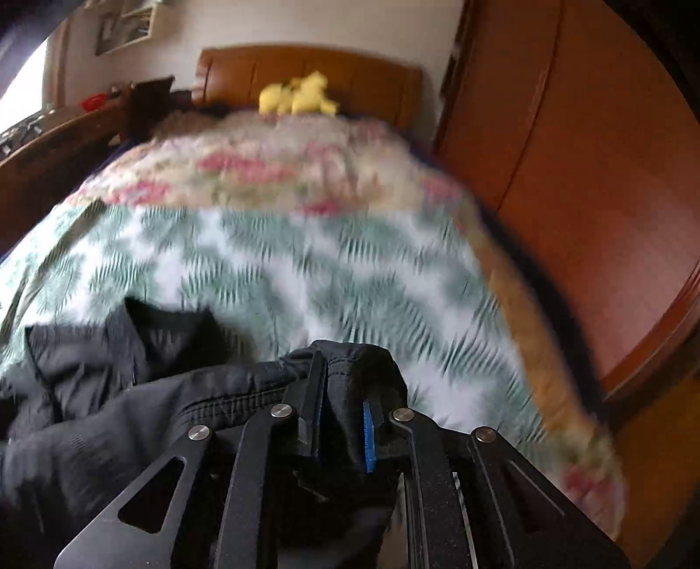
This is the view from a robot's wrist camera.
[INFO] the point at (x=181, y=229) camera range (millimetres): 466
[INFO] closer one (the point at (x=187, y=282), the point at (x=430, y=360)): point at (x=430, y=360)
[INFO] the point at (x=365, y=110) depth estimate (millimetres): 1395
